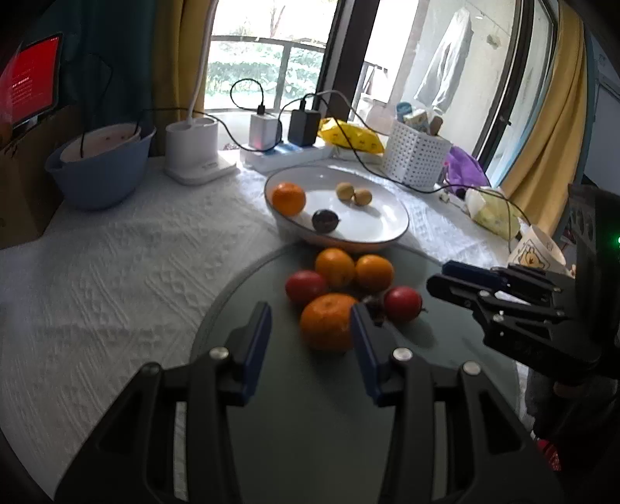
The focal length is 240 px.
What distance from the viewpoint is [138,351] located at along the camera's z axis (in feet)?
0.418

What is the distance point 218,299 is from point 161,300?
4.9 centimetres

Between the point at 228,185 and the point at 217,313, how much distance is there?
199mm

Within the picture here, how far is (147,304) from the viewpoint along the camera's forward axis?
156 mm

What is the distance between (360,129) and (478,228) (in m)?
0.304

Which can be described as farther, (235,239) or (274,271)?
(235,239)

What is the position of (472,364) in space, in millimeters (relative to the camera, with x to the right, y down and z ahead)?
(61, 42, 65)

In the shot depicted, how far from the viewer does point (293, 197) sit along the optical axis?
0.248 meters

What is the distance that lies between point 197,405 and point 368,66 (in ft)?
8.110

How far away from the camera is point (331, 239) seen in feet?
0.683

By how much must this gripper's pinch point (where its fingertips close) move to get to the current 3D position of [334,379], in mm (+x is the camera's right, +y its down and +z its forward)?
(19, 54, 16)

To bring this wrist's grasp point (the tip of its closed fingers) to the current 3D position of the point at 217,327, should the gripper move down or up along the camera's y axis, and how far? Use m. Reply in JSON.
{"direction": "down", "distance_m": 0.021}

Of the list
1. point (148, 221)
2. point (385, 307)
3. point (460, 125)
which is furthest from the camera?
point (460, 125)

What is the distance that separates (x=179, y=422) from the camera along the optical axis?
0.102m

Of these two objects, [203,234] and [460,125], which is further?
[460,125]

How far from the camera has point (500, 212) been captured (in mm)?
351

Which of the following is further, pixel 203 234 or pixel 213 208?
pixel 213 208

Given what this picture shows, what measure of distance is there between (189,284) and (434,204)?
41.0cm

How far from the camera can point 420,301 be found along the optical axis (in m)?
0.182

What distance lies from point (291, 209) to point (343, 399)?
18.9 centimetres

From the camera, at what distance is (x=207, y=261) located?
204mm

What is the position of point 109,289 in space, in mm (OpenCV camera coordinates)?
(-174, 34, 151)

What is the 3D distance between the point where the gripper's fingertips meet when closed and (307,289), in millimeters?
44

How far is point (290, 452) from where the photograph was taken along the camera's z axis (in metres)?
0.104

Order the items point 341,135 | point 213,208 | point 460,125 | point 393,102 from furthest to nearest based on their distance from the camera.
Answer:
point 393,102 > point 460,125 > point 341,135 > point 213,208

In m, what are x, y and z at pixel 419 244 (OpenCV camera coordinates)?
(0.148, -0.009, 0.291)

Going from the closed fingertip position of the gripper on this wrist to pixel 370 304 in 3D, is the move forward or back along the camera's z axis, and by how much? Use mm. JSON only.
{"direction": "forward", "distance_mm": 41}
